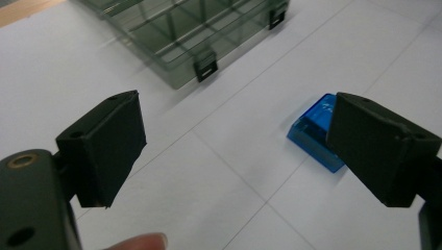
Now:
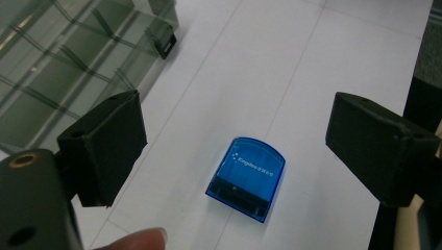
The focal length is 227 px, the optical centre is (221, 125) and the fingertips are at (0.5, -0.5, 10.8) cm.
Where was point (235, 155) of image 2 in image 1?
[325, 105]
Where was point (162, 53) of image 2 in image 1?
[270, 24]
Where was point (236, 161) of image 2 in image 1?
[325, 110]
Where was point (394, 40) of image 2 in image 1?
out of view
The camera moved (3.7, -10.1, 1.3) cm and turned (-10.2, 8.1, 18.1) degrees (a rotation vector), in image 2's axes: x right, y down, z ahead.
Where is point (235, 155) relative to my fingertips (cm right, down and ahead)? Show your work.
Match in image 1: (325, 105)
Lens distortion: small
With the camera's turn undone = (325, 105) rotated by (10.2, -8.1, -18.1) degrees = (275, 39)
Parallax in y = 39 − 155 = -116 px
Pixels from centre = 39 − 125 = -86 px
Depth = (focal length × move down − pixels from centre × move ahead) ÷ parallax = (227 × (-10.1) − (-86) × 1.3) ÷ (-116) = (-2292.7 − (-111.8)) ÷ (-116) = -2180.9 ÷ (-116) = 18.8 cm
Right of the camera = (x − centre x) × depth ÷ focal length = (235 − 221) × 18.8 ÷ 227 = 1.2 cm
Down from the camera = (y − centre y) × depth ÷ focal length = (155 − 125) × 18.8 ÷ 227 = 2.5 cm
Offset = (right, down, depth) − fingertips = (1.2, 2.5, 18.8) − (0.5, -0.5, 10.8) = (0.7, 3.0, 8.0) cm
Between the fingers? no
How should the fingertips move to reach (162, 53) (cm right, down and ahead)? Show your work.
Match in image 1: (270, 24)
Lens distortion: small
With the camera's turn undone = (270, 24) rotated by (10.2, -8.1, -18.1) degrees = (198, -34)
Parallax in y = -34 − 53 = -87 px
Pixels from centre = -34 − 125 = -159 px
Depth = (focal length × move down − pixels from centre × move ahead) ÷ parallax = (227 × (-10.1) − (-159) × 1.3) ÷ (-87) = (-2292.7 − (-206.7)) ÷ (-87) = -2086 ÷ (-87) = 24.0 cm
Right of the camera = (x − centre x) × depth ÷ focal length = (162 − 221) × 24.0 ÷ 227 = -6.2 cm
Down from the camera = (y − centre y) × depth ÷ focal length = (53 − 125) × 24.0 ÷ 227 = -7.6 cm
Offset = (right, down, depth) − fingertips = (-6.2, -7.6, 24.0) − (0.5, -0.5, 10.8) = (-6.7, -7.1, 13.2) cm
Between the fingers? no
